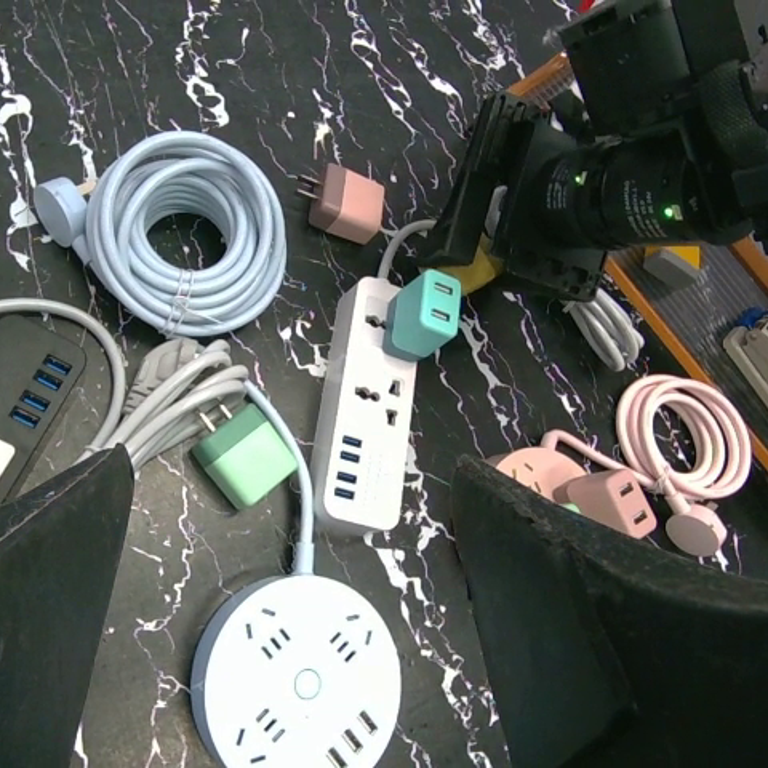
Prompt: Copying the photo's arrangement of the white power strip near 362,436 and the green plug near 245,455 onto a shelf, which side would the white power strip near 362,436 occupy, right or left?
Response: right

Prompt: Which has fewer pixel columns between it and the image's right edge: the white power strip near 362,436 or the green plug near 245,455?
Response: the white power strip

